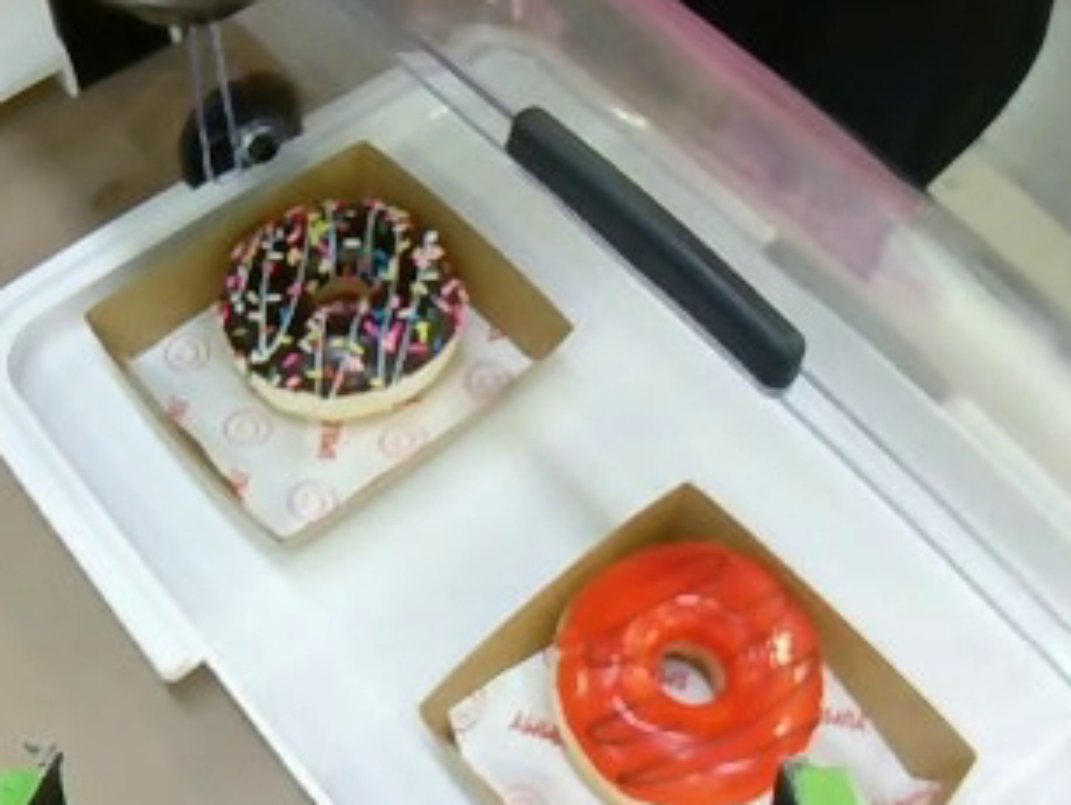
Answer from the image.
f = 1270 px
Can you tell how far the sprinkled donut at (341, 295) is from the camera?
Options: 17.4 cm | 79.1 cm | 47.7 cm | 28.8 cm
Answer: 47.7 cm
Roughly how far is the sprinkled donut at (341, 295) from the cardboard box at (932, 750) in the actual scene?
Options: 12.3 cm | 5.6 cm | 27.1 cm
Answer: 27.1 cm
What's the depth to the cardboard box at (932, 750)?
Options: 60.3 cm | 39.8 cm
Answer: 39.8 cm
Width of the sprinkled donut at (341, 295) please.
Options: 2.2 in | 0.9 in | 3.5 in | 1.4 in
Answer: 3.5 in
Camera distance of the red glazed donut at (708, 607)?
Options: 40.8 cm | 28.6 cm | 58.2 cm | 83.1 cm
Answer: 40.8 cm
